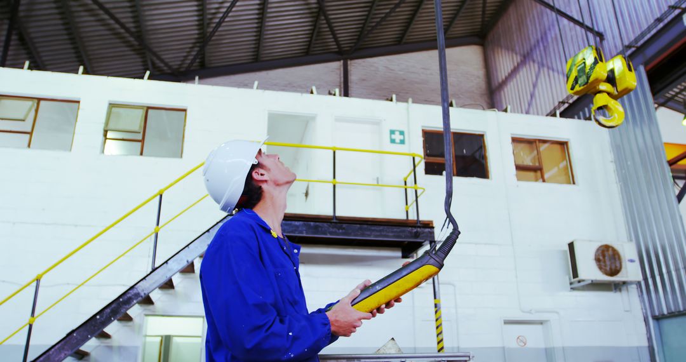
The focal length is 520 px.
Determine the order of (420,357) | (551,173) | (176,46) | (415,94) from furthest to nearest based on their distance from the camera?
1. (415,94)
2. (176,46)
3. (551,173)
4. (420,357)

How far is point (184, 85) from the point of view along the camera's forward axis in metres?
9.73

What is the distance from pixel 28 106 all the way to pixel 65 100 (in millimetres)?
599

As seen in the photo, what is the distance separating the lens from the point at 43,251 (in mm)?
8062

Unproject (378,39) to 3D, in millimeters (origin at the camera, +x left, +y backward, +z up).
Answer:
(-1082, -15711, 4262)

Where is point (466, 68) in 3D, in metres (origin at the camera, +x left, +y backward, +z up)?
(-4.05, -17.06, 3.69)

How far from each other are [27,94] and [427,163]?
7330mm

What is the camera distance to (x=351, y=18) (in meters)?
14.2

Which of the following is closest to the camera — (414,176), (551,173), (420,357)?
(420,357)

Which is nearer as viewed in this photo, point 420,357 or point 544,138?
point 420,357

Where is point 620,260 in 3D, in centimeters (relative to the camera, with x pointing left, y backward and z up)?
(-508, -952, -146)

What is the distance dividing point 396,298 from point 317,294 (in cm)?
675

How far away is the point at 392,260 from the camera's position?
900 cm

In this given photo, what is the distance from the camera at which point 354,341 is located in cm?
840

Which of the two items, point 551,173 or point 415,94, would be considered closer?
point 551,173

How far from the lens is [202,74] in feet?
46.8

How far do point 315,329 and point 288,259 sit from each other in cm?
37

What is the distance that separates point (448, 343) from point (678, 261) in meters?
4.41

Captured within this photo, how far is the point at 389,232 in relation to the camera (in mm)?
8109

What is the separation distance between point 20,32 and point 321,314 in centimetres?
1245

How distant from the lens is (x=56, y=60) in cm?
1255

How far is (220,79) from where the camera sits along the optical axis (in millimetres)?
14430

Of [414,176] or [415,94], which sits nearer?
[414,176]
